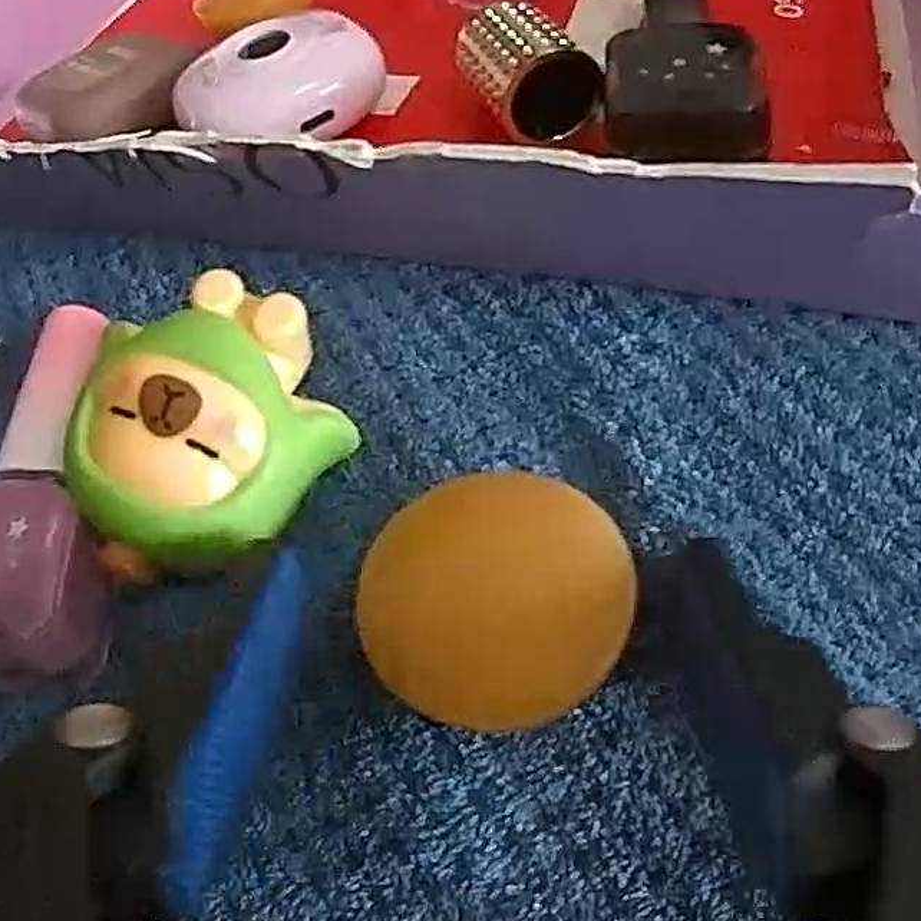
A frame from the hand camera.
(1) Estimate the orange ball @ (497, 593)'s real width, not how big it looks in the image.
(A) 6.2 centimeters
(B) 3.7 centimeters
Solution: B
